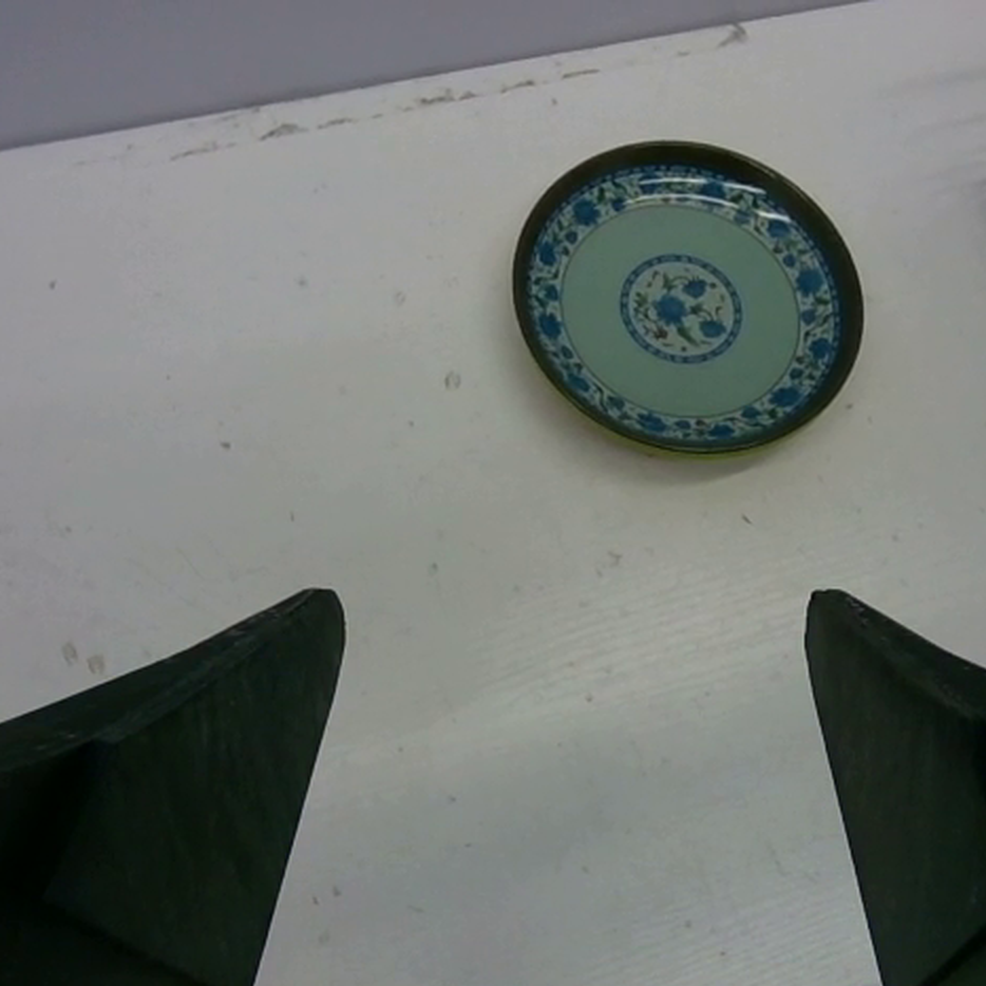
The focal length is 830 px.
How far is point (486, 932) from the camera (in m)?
0.302
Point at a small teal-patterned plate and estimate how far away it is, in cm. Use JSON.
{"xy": [689, 290], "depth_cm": 36.1}
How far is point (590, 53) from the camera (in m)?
0.408
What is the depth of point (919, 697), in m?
0.096
